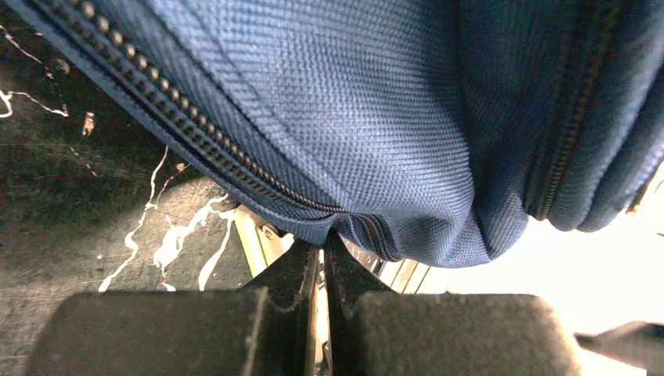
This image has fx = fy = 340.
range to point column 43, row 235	11.4 cm
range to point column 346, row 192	9.8 cm
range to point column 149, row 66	6.9 cm
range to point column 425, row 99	9.4 cm
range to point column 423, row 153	9.8 cm
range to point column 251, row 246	18.8 cm
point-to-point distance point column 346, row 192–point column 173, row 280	10.9 cm
